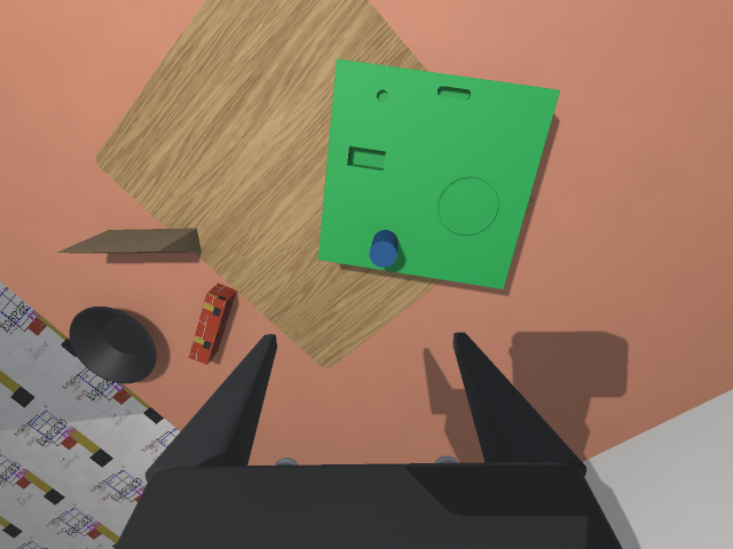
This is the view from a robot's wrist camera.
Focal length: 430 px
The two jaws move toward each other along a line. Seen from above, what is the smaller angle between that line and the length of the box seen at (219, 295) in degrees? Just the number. 67
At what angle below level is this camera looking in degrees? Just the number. 67
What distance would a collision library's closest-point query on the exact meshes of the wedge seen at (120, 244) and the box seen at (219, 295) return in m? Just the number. 0.04
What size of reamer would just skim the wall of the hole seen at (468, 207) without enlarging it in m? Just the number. 0.05
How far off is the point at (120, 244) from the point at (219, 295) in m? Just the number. 0.12
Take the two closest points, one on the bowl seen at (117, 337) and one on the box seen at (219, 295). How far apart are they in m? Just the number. 0.04
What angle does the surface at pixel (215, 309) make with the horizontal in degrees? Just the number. 1
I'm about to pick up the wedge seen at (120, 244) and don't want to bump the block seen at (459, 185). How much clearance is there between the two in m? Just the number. 0.16
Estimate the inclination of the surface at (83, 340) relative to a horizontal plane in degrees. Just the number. 44
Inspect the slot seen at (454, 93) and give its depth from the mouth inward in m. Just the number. 0.01
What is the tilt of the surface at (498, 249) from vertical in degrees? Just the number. 90
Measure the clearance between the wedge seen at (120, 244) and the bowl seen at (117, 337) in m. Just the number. 0.06
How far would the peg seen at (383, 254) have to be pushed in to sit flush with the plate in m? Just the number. 0.04
